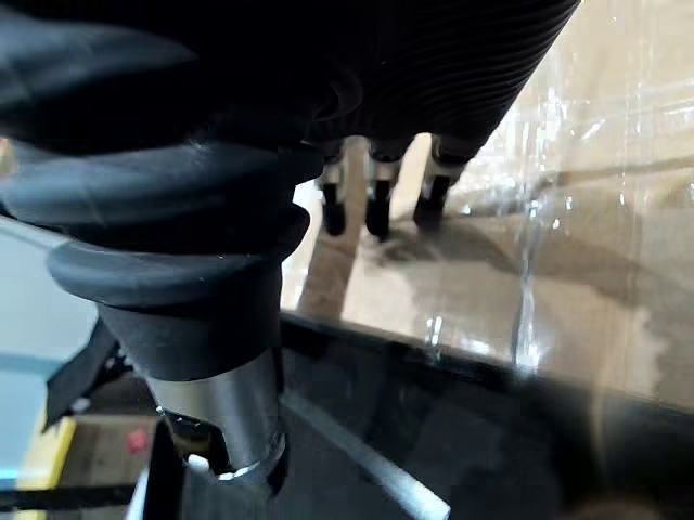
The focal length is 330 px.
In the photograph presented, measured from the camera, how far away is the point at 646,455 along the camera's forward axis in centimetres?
8.7

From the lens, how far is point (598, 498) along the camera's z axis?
0.303ft

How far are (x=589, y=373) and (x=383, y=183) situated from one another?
10.2cm

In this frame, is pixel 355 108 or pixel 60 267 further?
pixel 355 108

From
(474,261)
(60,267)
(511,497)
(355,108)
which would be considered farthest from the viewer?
(474,261)

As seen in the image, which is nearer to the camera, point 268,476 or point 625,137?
point 268,476

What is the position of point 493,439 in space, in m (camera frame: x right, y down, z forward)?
(0.056, 0.060, 0.117)

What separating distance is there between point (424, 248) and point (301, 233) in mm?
124

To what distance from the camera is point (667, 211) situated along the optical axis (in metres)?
0.110

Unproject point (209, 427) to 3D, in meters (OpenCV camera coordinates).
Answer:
(-0.027, 0.033, 0.069)

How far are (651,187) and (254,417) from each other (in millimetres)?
152

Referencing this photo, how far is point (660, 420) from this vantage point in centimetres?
8.8

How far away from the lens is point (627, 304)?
0.110 metres

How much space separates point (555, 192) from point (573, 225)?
18mm

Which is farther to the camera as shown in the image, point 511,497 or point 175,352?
point 511,497

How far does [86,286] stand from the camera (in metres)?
0.052

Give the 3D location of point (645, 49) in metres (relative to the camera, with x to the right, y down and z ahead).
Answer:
(0.126, -0.092, 0.129)

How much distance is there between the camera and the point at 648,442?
3.42 inches

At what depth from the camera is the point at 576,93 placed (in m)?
0.144

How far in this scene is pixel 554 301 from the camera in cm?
12.6

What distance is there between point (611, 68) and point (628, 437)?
0.478 feet

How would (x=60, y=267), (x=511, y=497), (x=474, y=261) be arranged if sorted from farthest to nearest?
(x=474, y=261) > (x=511, y=497) > (x=60, y=267)

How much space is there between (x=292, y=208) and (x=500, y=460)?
4.54 inches
